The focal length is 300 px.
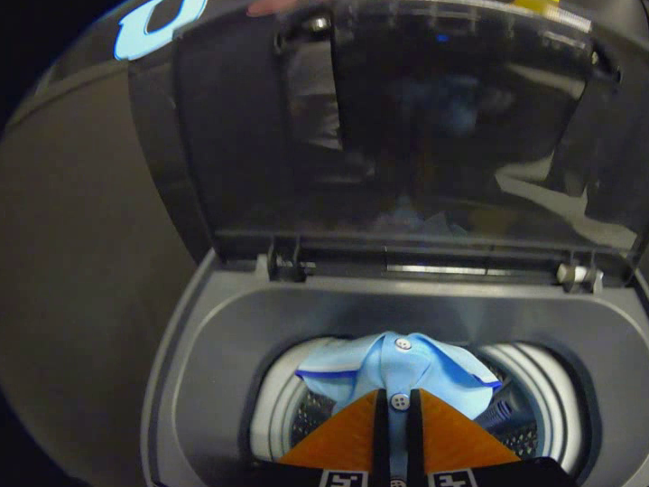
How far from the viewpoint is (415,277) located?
0.185m

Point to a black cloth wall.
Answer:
(79,279)

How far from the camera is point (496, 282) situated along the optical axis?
168 mm

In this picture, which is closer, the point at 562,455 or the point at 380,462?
the point at 380,462

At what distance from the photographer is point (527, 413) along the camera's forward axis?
148 mm

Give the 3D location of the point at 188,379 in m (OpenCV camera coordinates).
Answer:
(-0.089, 0.088, 0.148)

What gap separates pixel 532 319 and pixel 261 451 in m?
0.235

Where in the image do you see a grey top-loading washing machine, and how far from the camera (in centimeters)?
(224, 342), 18.5 centimeters

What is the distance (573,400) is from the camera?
0.130 m

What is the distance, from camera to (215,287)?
0.649ft

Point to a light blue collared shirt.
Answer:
[395, 365]

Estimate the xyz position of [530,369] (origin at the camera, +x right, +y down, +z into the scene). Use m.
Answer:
(0.151, 0.109, 0.164)

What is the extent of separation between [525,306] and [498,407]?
0.338 ft

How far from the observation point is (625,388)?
0.309ft

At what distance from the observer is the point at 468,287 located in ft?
0.551

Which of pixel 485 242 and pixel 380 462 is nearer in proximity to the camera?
pixel 380 462

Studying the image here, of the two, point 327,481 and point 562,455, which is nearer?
point 327,481

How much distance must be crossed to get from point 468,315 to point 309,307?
0.363ft

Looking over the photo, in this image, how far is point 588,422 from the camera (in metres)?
0.110

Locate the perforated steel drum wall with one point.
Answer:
[310,415]

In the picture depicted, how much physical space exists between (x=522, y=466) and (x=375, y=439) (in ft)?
0.182
